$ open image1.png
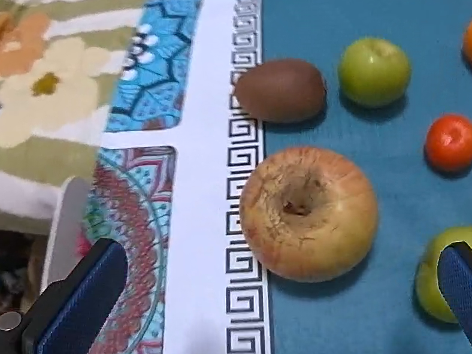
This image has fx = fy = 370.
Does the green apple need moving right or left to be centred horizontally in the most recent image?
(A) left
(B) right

(A)

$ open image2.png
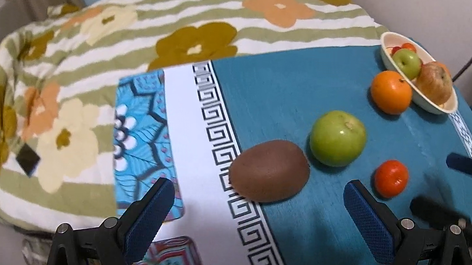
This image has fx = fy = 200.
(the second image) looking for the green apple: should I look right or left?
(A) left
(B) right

(B)

